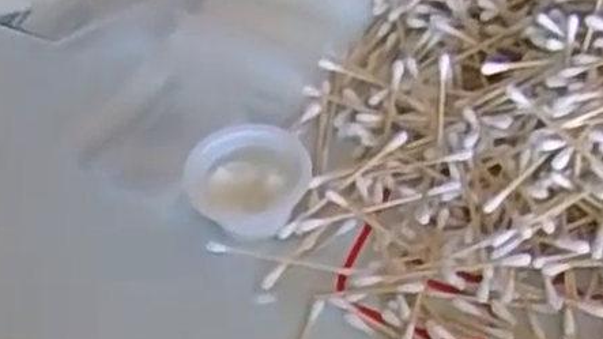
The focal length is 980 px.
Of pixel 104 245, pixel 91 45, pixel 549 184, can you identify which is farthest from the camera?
pixel 91 45

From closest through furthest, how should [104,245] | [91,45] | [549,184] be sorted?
[549,184]
[104,245]
[91,45]

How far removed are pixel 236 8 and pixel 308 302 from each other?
0.170 meters

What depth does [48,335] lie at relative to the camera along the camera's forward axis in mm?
427

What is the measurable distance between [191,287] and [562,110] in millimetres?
174

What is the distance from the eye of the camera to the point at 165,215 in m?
0.438

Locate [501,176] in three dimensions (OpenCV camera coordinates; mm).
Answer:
(88, 3, 425)

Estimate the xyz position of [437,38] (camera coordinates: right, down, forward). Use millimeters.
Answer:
(68, -65, 484)

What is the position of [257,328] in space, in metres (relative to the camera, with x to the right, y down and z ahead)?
(-0.018, 0.066, 0.407)

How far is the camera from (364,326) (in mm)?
403

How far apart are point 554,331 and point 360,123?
13.2 centimetres

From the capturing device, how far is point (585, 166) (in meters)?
0.401

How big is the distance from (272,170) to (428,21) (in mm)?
128

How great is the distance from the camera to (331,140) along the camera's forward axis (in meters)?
0.475

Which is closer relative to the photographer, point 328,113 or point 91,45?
point 328,113

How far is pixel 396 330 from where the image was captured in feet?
1.314

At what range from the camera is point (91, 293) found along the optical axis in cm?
43.4

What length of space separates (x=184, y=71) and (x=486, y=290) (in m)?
0.184

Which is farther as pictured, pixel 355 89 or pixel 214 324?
pixel 355 89

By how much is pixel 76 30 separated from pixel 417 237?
21.7 cm

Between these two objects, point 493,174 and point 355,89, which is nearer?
point 493,174

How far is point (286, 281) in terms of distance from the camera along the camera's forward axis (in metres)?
0.418

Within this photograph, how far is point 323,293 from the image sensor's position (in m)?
0.415
